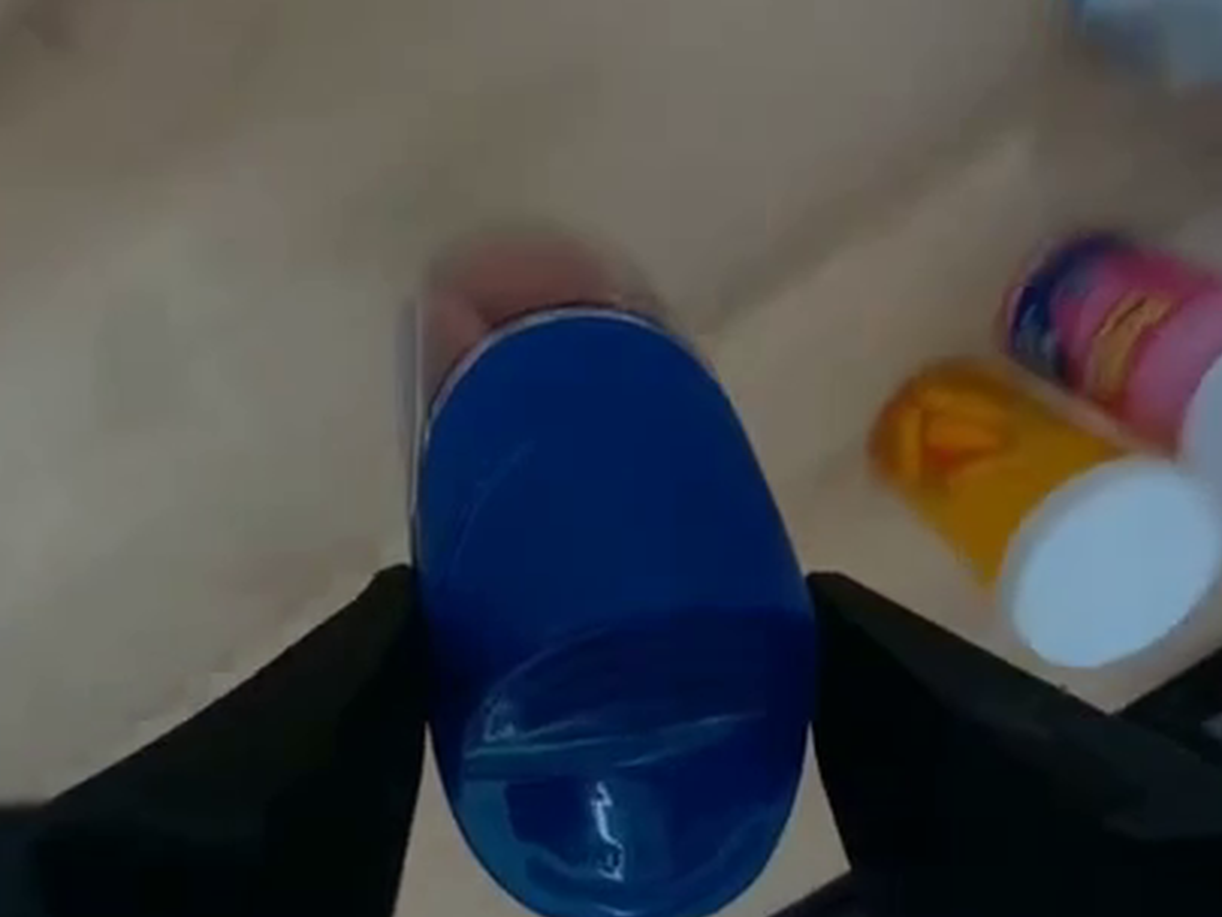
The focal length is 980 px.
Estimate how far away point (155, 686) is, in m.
0.24
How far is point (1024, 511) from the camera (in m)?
0.19
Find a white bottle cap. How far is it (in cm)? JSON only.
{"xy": [1111, 568], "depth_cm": 18.9}
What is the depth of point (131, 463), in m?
0.22
